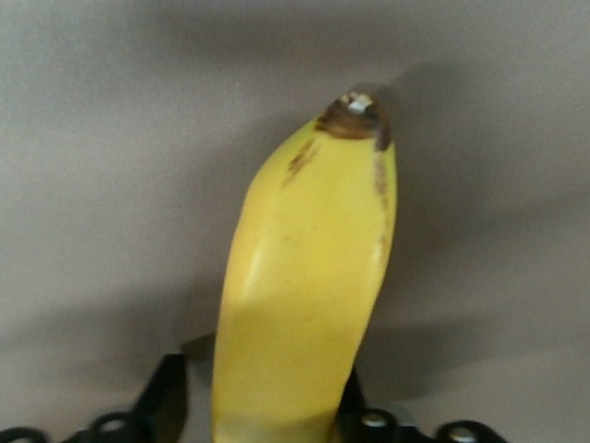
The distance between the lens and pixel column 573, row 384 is 15.9 centimetres.
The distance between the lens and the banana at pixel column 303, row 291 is 10.4 centimetres.
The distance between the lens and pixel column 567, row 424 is 16.7 centimetres.
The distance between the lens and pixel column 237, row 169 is 12.6 centimetres.
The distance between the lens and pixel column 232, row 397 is 11.8 centimetres.
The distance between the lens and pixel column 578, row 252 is 13.6 centimetres.
